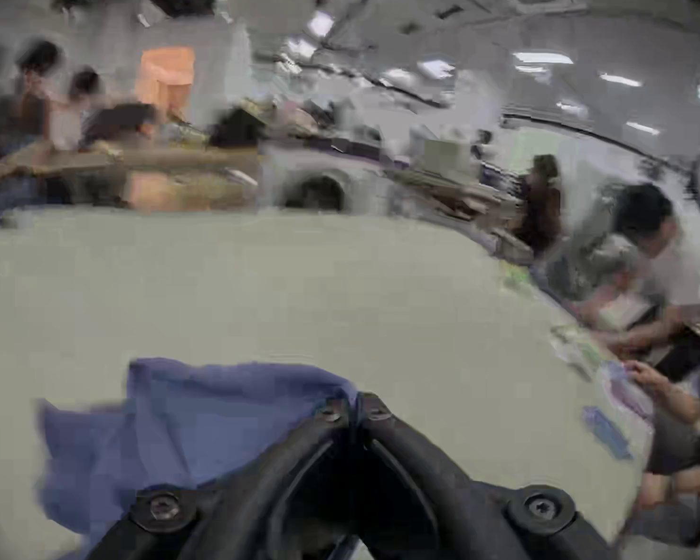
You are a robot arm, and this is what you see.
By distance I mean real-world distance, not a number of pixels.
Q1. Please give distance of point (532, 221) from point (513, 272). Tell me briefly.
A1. roughly 0.632 m

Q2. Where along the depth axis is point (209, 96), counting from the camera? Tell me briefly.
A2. Maybe 4.134 m.

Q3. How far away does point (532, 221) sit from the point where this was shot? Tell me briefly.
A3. Maybe 1.193 m.

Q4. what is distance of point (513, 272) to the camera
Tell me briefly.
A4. Estimated at 0.803 m.

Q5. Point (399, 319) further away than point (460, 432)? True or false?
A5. True

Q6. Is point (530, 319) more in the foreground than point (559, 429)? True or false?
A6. False

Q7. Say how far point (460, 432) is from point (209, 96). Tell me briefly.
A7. About 6.208 m, straight-line.

